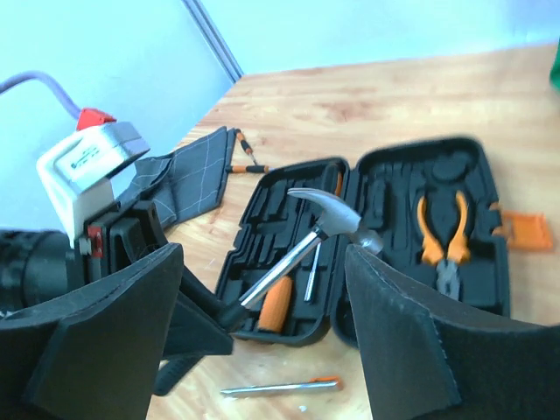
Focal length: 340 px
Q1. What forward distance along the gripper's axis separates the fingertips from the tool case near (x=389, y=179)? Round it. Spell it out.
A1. twenty-two centimetres

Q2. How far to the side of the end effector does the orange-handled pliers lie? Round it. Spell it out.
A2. sixteen centimetres to the right

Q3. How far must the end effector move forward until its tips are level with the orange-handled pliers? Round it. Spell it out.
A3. six centimetres

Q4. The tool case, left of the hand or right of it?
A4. right

